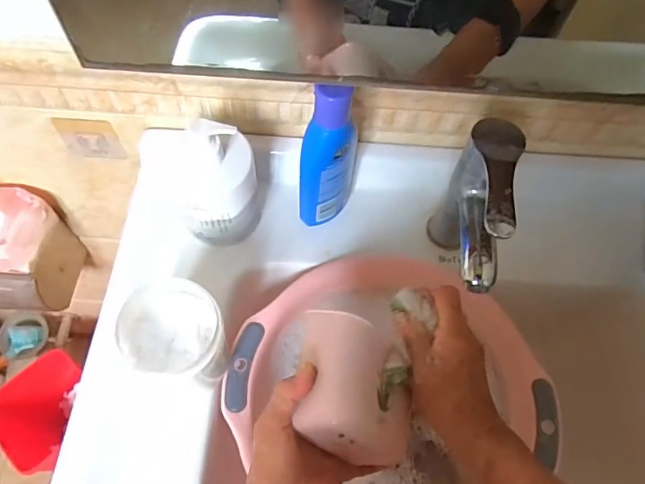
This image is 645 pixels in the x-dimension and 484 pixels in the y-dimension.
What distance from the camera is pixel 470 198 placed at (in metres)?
0.451

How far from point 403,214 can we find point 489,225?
0.200 meters

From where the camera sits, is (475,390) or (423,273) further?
(423,273)

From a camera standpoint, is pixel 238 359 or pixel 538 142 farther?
pixel 538 142

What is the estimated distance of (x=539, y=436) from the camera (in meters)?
0.464

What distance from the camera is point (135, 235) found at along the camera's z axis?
52.1 centimetres

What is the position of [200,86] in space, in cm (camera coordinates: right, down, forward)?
(-12.5, -15.9, 49.9)

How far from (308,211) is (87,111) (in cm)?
26.9

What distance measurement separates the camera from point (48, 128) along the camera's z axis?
0.570 meters

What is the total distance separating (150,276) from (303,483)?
0.265 m

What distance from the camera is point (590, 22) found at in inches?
40.36

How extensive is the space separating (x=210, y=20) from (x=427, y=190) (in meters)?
0.378

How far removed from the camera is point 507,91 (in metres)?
0.316

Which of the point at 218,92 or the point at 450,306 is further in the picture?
the point at 218,92

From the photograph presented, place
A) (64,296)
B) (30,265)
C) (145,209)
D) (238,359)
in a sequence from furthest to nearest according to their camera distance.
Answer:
1. (64,296)
2. (30,265)
3. (145,209)
4. (238,359)

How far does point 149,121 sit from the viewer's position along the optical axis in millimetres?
546

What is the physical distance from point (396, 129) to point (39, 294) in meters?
0.553

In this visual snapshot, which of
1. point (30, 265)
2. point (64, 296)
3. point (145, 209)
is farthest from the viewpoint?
point (64, 296)

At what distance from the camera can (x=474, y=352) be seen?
1.244ft

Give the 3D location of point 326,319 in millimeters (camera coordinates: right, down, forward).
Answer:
(3, 61, 383)

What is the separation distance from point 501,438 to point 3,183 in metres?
0.682

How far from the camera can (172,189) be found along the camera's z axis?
0.545 meters

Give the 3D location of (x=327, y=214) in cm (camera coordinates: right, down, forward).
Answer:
(0.6, -3.1, 54.2)
